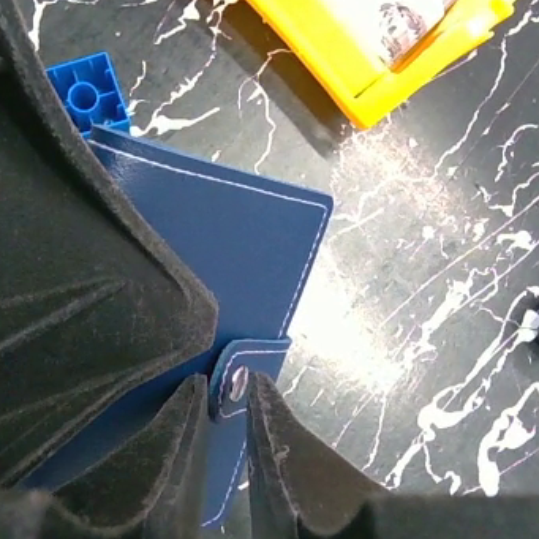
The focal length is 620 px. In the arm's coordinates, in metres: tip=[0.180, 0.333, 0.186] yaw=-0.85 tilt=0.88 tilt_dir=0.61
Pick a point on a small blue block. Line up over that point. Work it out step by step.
Small blue block: at (86, 87)
Going straight down, the gripper lands at: (223, 387)
Error right in the picture ≈ -0.046 m
Error up in the picture ≈ 0.117 m
Picture right, in the arm's axes = (cos(yaw), sin(yaw)) = (cos(-0.85), sin(-0.85)) = (0.660, -0.751)
Picture up, in the arm's axes = (-sin(yaw), cos(yaw)) = (0.751, 0.660)
Move = error right * picture right + error up * picture up = -0.046 * (0.660, -0.751) + 0.117 * (0.751, 0.660) = (0.058, 0.112) m
Target = tip + move = (0.180, 0.333) + (0.058, 0.112) = (0.238, 0.445) m
Length of the move = sqrt(0.058^2 + 0.112^2) = 0.126 m
Lined up to begin with (within 0.02 m)? 0.126 >= 0.02, so no
